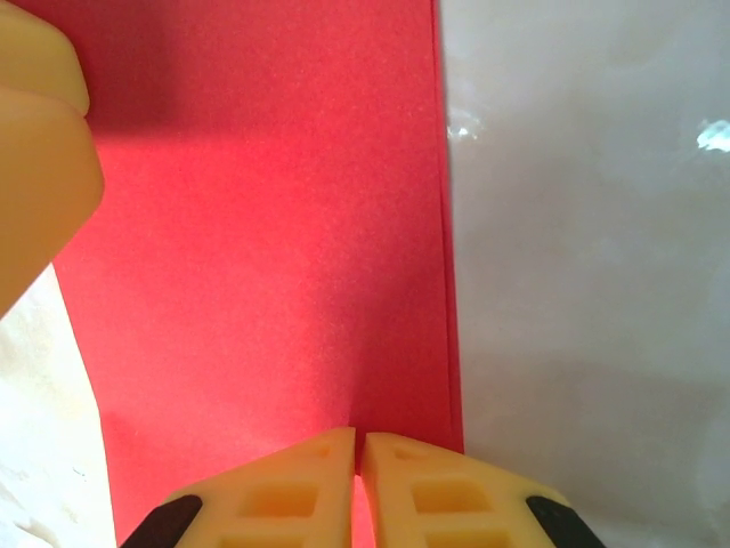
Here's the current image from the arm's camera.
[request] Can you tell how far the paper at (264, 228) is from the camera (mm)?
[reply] That's 81 millimetres.
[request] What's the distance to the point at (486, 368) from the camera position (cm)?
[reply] Maybe 7.3 centimetres.
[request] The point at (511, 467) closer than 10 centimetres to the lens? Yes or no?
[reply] Yes.
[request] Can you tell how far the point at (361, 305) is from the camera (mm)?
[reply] I'd say 79 millimetres.
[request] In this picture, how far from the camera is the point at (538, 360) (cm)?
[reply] It's about 6.9 centimetres away.
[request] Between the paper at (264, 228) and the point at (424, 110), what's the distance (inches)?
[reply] It's about 1.4 inches.
